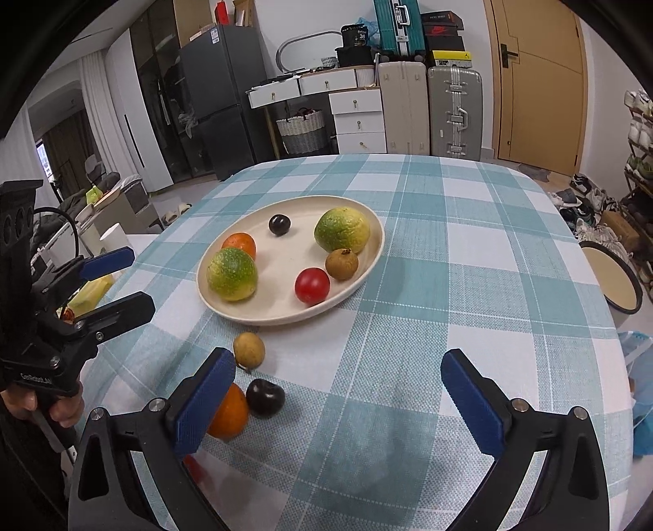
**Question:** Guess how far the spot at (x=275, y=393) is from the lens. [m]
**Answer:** Somewhere near 0.154 meters.

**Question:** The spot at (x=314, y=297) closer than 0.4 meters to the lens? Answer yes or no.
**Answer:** yes

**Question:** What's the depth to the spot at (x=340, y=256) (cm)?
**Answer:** Somewhere near 22.5 centimeters.

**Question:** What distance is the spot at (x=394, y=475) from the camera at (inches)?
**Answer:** I'd estimate 4.6 inches.

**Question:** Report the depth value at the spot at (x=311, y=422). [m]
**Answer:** It's about 0.152 meters away.

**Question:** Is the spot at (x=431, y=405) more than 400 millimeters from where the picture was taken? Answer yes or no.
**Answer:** no

